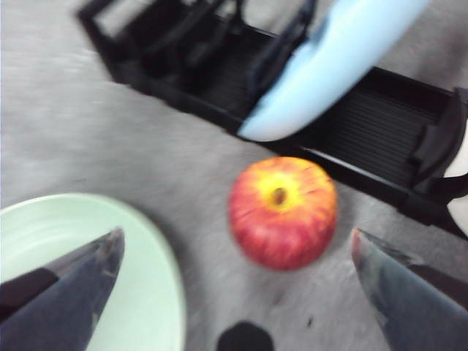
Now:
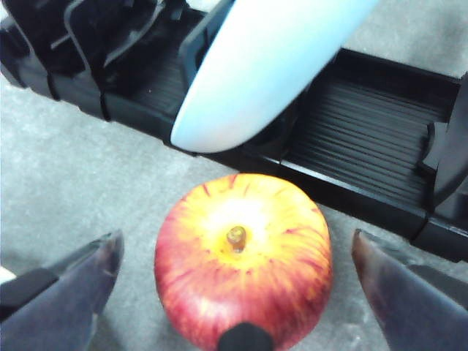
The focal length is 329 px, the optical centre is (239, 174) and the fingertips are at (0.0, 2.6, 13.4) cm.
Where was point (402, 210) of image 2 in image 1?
[392, 187]
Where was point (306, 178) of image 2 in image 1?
[326, 160]
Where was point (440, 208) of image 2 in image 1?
[417, 186]
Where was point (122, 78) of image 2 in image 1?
[195, 81]
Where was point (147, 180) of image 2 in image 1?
[211, 156]
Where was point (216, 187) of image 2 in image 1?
[267, 164]
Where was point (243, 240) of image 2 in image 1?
[282, 196]
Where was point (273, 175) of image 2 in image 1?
[302, 158]
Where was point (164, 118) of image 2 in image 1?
[226, 113]
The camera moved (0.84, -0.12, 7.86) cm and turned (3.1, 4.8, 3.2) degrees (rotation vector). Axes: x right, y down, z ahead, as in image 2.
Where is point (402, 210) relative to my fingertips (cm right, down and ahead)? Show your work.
Match in image 1: (392, 187)
Lens distortion: small
With the camera's turn undone = (392, 187) rotated by (-3.1, -4.8, -3.2) degrees = (361, 197)
Parallax in x = 361 - 402 = -41 px
Pixels from centre = 361 - 239 = 122 px
Depth = (focal length * move right - pixels from centre * move ahead) / parallax = (329 * 0.84 - 122 * 7.86) / (-41) = (276.36 - 958.92) / (-41) = -682.56 / (-41) = 16.6 cm
Right of the camera = (x - centre x) * depth / focal length = (402 - 239) * 16.6 / 329 = 8.2 cm
Down from the camera = (y - centre y) * depth / focal length = (210 - 174) * 16.6 / 329 = 1.8 cm
Offset = (right, down, depth) - fingertips = (8.2, 1.8, 16.6) - (0.0, 2.6, 13.4) = (8.2, -0.8, 3.2) cm
Is that point where the fingertips would close? no
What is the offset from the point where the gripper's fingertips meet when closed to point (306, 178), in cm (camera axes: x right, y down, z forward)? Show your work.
Match in image 1: (326, 160)
Lens distortion: small
With the camera's turn undone = (326, 160) rotated by (-3.1, -4.8, -3.2) degrees = (297, 174)
Parallax in x = 297 - 306 = -9 px, too small to triangulate
Depth ~ 17.5 cm
Right of the camera = (x - centre x) * depth / focal length = (306 - 239) * 17.5 / 329 = 3.6 cm
Down from the camera = (y - centre y) * depth / focal length = (178 - 174) * 17.5 / 329 = 0.2 cm
Offset = (right, down, depth) - fingertips = (3.6, 0.2, 17.5) - (0.0, 2.6, 13.4) = (3.6, -2.4, 4.1) cm
Is that point where the fingertips would close? no
